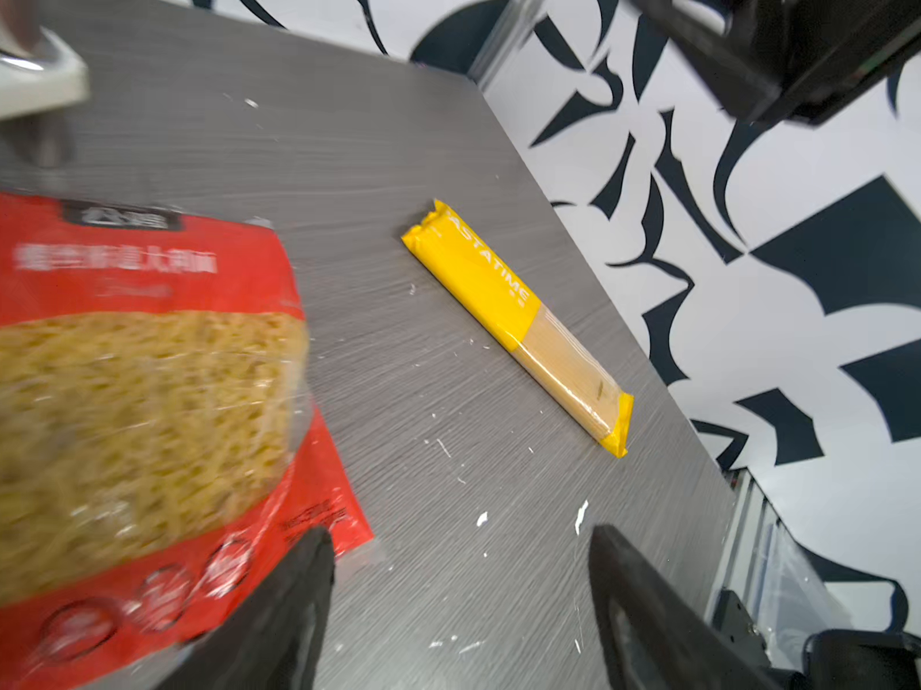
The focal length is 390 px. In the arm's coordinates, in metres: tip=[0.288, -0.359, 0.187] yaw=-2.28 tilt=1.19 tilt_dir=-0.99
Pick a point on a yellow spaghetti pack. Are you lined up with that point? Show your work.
Yellow spaghetti pack: pixel (446, 245)
Where the gripper would land if it went straight down: (284, 596)
Offset right in the image ≈ 0.076 m
Offset up in the image ≈ 0.265 m
Image right, in the arm's axes = (cos(yaw), sin(yaw)) = (cos(-2.28), sin(-2.28)) = (-0.651, -0.759)
Image up, in the arm's axes = (-sin(yaw), cos(yaw)) = (0.759, -0.651)
Move = offset right × image right + offset up × image up = 0.076 × (-0.651, -0.759) + 0.265 × (0.759, -0.651) = (0.152, -0.230) m
New position = tip + move = (0.288, -0.359) + (0.152, -0.230) = (0.440, -0.589) m
Length of the move = √(0.152² + (-0.230)²) = 0.276 m
Lined up (within 0.02 m)? 0.276 ≥ 0.02, so no
